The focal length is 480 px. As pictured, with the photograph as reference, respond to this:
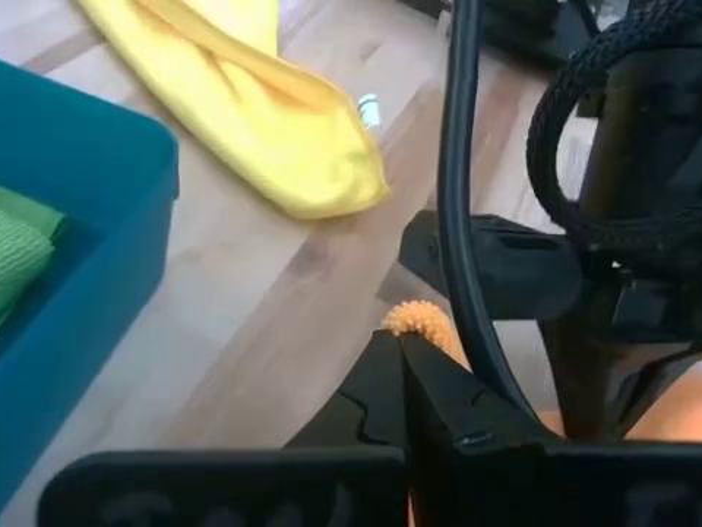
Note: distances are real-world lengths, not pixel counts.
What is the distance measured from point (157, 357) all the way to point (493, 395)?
0.499 ft

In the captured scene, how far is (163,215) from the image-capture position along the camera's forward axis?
0.174 meters

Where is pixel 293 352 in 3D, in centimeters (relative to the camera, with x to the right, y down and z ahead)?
(-2.5, 3.8, 20.3)

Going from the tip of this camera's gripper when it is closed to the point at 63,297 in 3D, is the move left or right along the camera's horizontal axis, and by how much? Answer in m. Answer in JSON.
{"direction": "left", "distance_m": 0.089}

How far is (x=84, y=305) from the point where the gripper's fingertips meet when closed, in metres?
0.099

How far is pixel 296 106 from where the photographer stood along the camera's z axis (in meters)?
0.274

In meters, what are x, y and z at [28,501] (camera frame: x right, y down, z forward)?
(-0.105, 0.077, 0.151)

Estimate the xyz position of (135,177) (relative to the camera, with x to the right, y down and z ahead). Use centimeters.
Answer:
(-8.3, -3.3, 18.2)

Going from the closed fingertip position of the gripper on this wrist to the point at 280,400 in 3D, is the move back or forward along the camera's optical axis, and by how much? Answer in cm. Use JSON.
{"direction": "forward", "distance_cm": 8.0}

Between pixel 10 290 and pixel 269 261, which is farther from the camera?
pixel 269 261

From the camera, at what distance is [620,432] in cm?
19.1

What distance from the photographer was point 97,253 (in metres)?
0.138

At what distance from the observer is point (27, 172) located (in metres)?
0.198

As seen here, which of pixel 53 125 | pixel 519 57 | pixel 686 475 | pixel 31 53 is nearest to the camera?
pixel 686 475

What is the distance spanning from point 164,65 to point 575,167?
275 millimetres

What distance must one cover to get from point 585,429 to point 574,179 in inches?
7.48

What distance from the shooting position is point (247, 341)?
20.0 centimetres

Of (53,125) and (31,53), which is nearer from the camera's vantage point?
(53,125)

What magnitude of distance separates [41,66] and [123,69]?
0.043 m

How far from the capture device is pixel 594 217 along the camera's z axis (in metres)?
0.165

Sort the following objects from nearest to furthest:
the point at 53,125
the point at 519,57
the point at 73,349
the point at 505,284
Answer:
the point at 505,284 → the point at 73,349 → the point at 53,125 → the point at 519,57

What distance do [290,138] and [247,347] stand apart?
0.120 meters

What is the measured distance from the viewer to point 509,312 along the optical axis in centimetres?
13.0

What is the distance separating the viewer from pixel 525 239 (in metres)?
0.136

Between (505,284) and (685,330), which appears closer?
(505,284)

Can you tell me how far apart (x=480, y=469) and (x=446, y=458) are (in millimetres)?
11

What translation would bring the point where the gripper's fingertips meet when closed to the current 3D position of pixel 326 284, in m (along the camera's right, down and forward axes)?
(-0.021, -0.009, 0.118)
